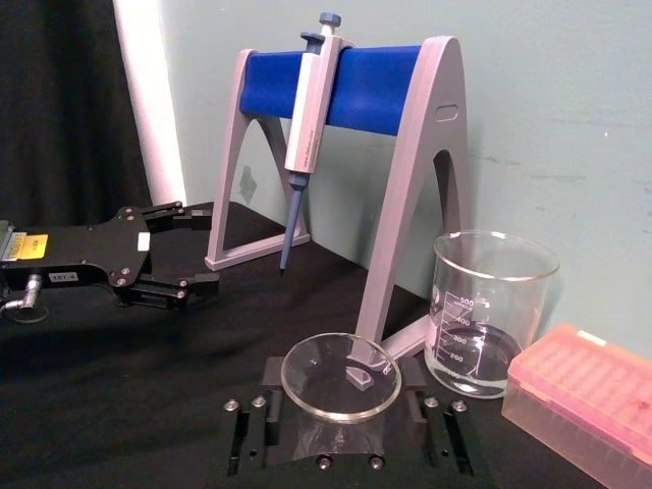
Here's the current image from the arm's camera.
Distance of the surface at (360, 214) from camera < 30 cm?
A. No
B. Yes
A.
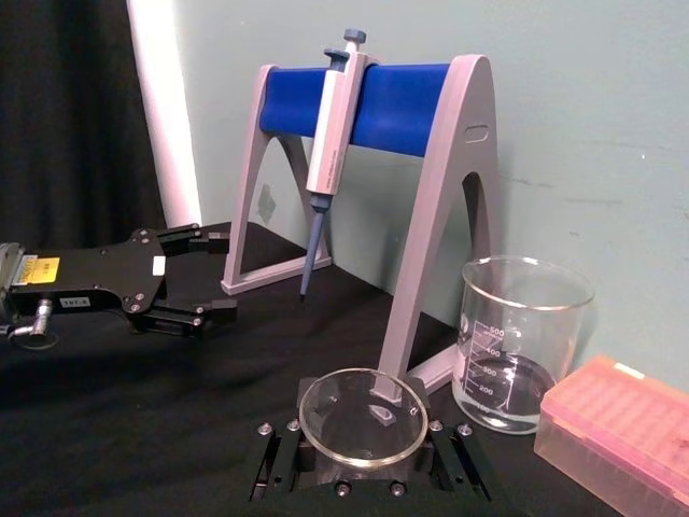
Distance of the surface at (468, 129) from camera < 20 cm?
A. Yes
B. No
B.
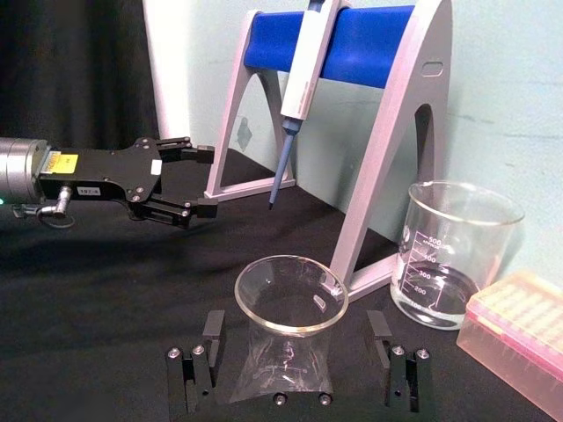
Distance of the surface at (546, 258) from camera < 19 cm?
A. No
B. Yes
A.
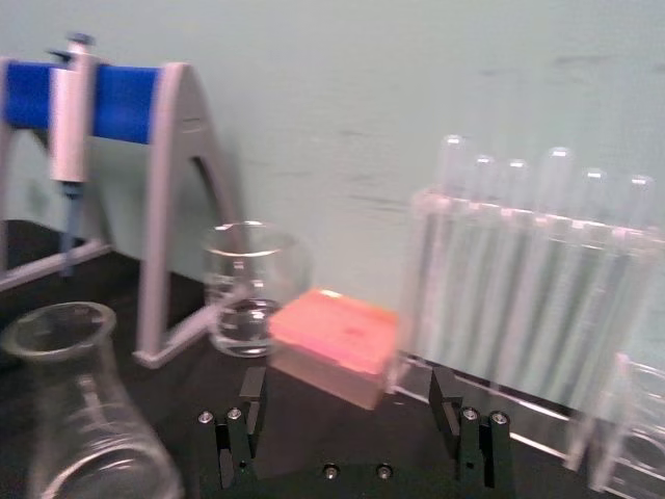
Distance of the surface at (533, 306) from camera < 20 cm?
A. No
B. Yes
A.
